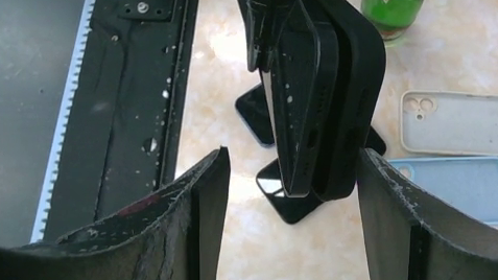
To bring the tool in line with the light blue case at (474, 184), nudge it right.
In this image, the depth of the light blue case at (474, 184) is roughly 18 inches.
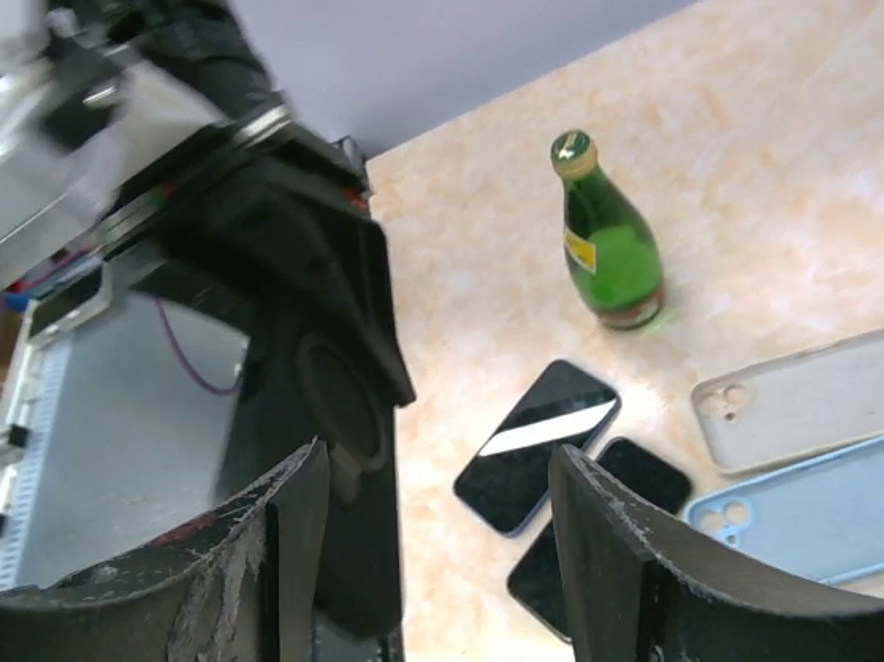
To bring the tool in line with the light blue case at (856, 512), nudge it right.
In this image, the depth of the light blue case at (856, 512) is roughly 15 inches.
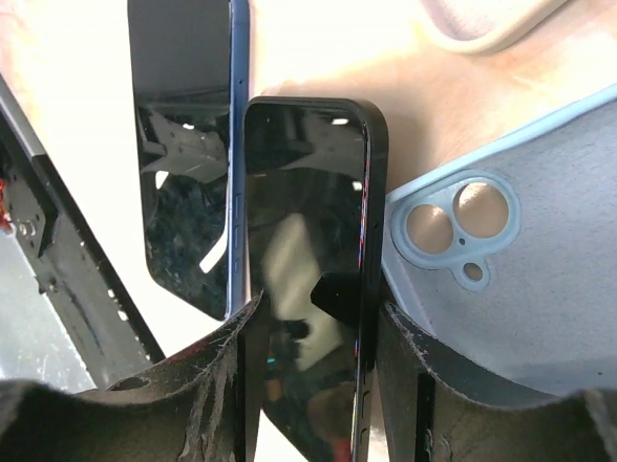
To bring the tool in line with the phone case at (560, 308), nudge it right.
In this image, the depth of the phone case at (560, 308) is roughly 4 inches.
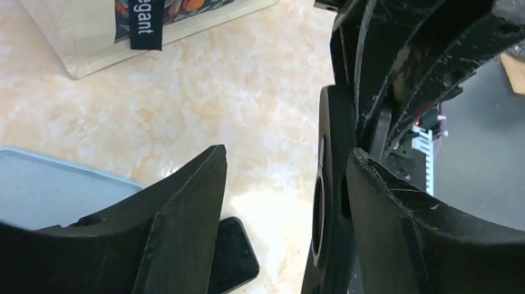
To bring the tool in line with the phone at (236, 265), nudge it left.
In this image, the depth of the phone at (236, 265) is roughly 15 inches.
